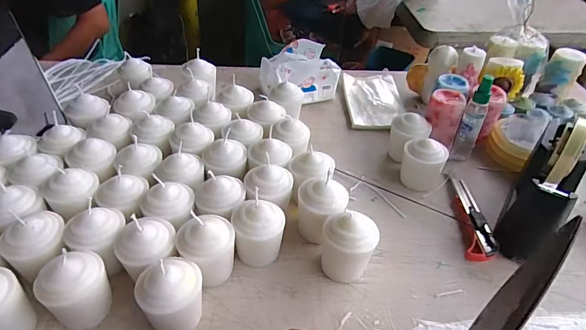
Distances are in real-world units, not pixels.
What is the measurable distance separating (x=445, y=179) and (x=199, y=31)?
1.882 m

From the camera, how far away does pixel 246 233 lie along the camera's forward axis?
400 millimetres

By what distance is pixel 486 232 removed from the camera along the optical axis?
47.2cm

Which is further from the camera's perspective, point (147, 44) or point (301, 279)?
point (147, 44)

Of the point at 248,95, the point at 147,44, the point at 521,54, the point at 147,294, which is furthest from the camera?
the point at 147,44

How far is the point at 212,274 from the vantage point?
0.385 meters

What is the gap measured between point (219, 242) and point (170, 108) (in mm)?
267

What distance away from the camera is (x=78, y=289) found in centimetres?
34.2

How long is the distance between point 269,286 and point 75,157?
0.287m

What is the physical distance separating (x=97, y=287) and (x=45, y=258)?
68 millimetres

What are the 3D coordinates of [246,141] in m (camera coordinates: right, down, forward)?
(-0.063, -0.031, 0.527)

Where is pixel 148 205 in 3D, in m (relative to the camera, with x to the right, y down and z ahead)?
(-0.159, 0.044, 0.424)

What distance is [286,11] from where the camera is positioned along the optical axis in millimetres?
1489

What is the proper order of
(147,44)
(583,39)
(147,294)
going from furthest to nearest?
(147,44) → (583,39) → (147,294)

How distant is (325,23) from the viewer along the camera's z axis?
59.02 inches

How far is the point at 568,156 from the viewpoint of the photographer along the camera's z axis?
0.435m

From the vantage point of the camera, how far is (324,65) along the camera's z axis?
27.12 inches

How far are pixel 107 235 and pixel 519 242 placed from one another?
1.492 feet

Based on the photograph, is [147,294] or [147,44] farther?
[147,44]

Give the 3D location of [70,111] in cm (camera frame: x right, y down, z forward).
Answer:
(-31.7, -7.6, 55.1)

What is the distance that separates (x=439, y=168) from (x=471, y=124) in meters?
0.103

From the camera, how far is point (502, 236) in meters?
0.458

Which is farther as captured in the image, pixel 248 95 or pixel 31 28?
pixel 31 28
